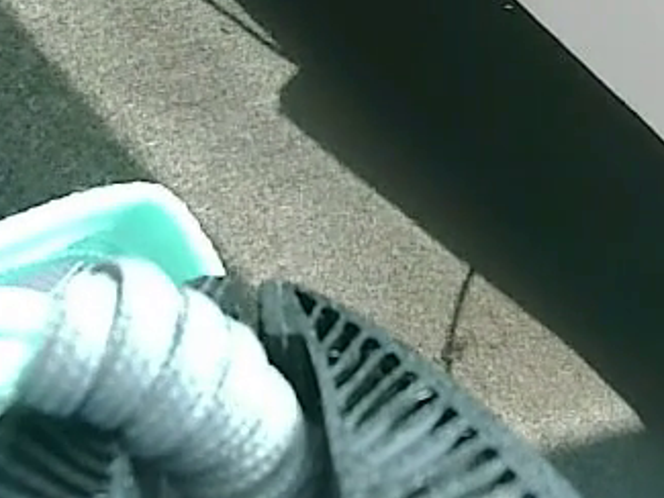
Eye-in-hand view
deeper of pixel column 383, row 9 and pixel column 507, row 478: pixel column 383, row 9
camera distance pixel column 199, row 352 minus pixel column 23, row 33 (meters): -0.227
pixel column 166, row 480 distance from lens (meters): 0.102
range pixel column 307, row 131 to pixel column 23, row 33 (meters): 0.109
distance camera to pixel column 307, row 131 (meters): 0.345
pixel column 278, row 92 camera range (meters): 0.346
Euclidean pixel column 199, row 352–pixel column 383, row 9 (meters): 0.291
